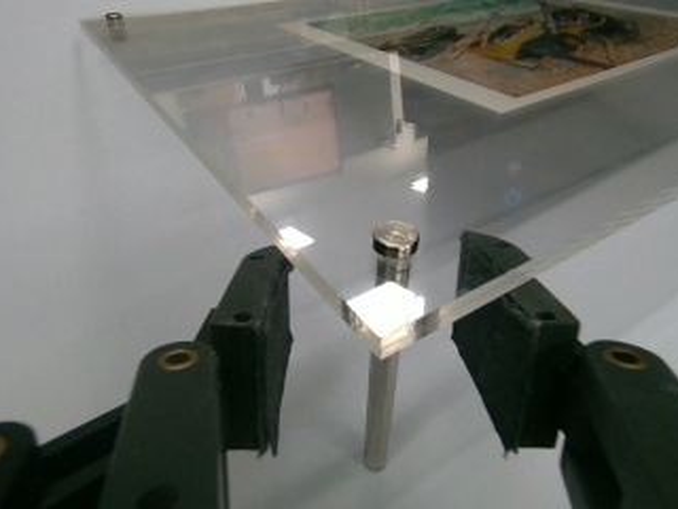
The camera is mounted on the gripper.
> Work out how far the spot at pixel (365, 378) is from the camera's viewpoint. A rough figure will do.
About 13 cm
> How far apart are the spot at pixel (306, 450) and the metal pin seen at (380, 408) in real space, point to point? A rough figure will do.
About 3 cm
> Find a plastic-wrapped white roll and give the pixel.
No plastic-wrapped white roll in view, so I can't say.
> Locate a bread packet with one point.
The camera can't see the bread packet from here.
